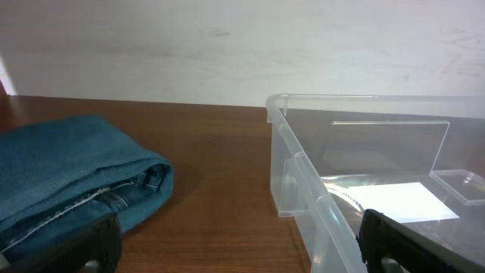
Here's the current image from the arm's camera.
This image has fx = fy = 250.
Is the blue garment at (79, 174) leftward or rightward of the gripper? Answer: left
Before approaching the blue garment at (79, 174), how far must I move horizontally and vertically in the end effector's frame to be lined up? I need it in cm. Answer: left 18.1 centimeters and down 8.5 centimeters
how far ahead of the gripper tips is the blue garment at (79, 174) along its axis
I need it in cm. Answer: 15.5 centimeters
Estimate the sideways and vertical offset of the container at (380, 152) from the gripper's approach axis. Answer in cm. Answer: right 21.4 centimeters and down 11.8 centimeters
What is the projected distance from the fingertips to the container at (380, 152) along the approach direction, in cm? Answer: 26.2 centimeters
